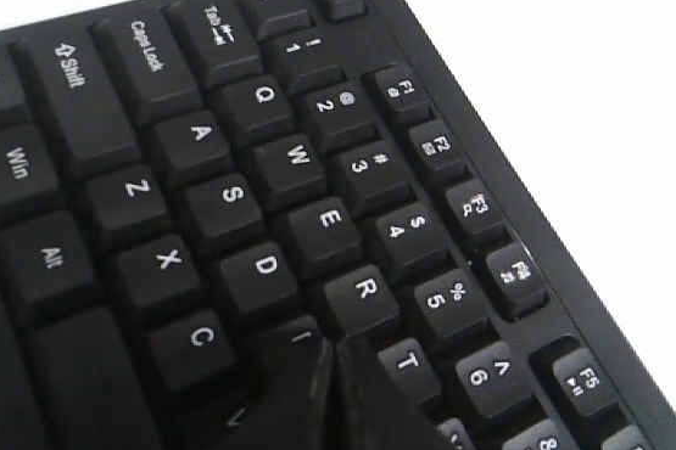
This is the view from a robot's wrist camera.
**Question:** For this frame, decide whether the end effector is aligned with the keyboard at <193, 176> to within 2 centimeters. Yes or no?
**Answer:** No.

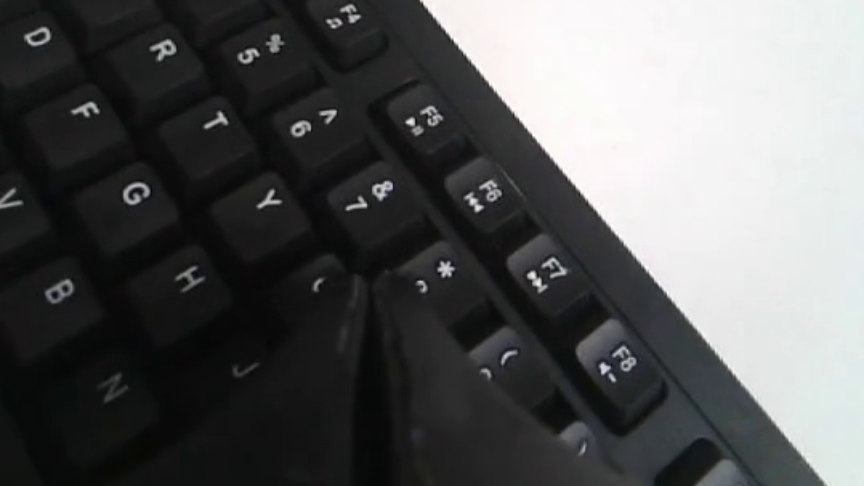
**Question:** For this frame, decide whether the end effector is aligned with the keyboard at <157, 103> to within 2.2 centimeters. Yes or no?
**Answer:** No.

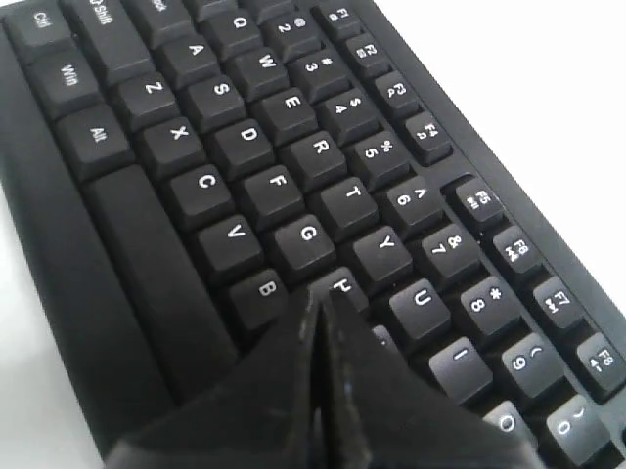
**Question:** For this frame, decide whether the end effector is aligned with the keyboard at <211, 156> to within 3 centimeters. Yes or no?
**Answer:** No.

